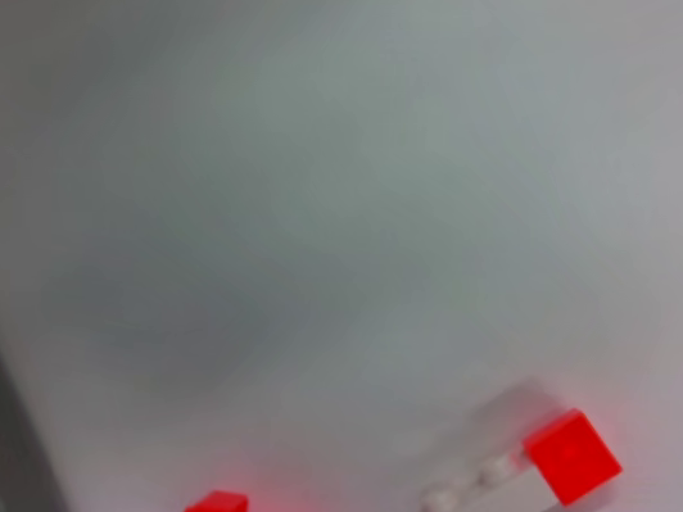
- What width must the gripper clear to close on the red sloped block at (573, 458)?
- ~1.5 cm
